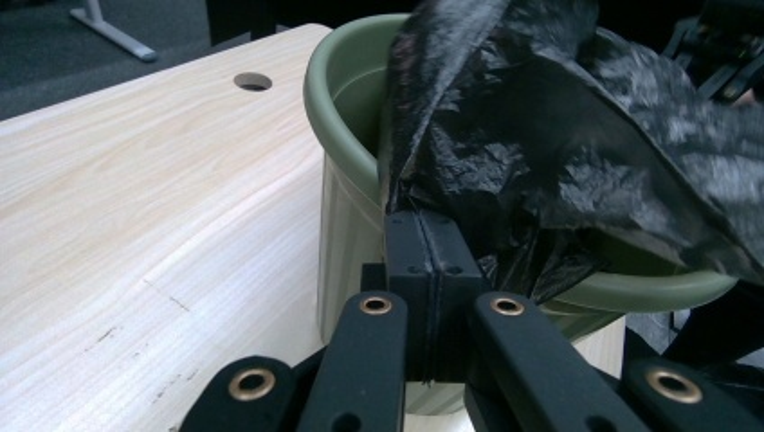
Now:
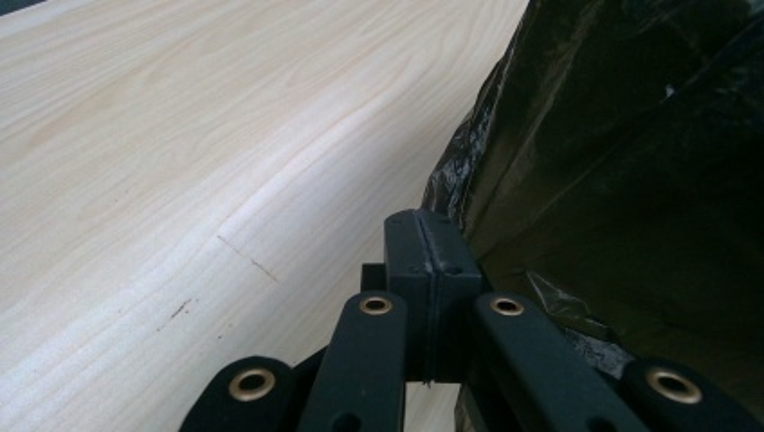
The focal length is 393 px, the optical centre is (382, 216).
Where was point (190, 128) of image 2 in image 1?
[130, 202]
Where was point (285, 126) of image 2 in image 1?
[208, 199]
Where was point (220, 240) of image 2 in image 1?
[146, 283]
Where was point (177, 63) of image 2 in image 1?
[125, 156]
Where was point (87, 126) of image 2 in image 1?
[45, 203]
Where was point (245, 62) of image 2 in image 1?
[181, 153]
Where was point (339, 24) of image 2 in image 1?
[260, 124]
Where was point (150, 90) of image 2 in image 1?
[100, 176]
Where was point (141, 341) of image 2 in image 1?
[71, 359]
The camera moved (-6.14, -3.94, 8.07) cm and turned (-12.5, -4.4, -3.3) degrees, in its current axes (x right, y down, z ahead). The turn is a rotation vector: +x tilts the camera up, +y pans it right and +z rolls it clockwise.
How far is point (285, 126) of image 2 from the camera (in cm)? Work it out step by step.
In image 1: (208, 199)
Lens distortion: small
Without the rotation = (208, 199) rotated by (12.5, 4.4, 3.3) degrees = (241, 103)
Shift in x = 241 − 285 = -44 px
Pixels from centre = 241 − 382 = -141 px
Depth = (focal length × move right − pixels from centre × move ahead) ÷ shift = (393 × (-6.14) − (-141) × 8.07) ÷ (-44) = (-2413.02 − (-1137.87)) ÷ (-44) = -1275.15 ÷ (-44) = 29.0 cm
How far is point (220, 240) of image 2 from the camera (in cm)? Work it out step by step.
In image 1: (146, 283)
Lens distortion: small
Without the rotation = (146, 283) rotated by (12.5, 4.4, 3.3) degrees = (186, 184)
Shift in y = 184 − 240 = -56 px
Pixels from centre = 184 − 216 = -32 px
Depth = (focal length × move down − pixels from centre × move ahead) ÷ shift = (393 × (-3.94) − (-32) × 8.07) ÷ (-56) = (-1548.42 − (-258.24)) ÷ (-56) = -1290.18 ÷ (-56) = 23.0 cm
